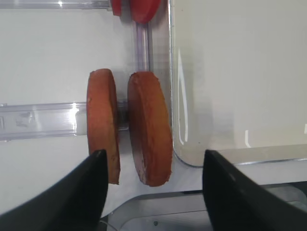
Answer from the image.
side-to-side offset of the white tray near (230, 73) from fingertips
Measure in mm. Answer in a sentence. Seen from the wrist camera, the white tray near (230, 73) is offset from the fingertips by 85 millimeters right.
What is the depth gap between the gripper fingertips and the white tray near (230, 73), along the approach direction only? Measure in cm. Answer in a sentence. The axial distance from the jaws to the white tray near (230, 73) is 15.3 centimeters.
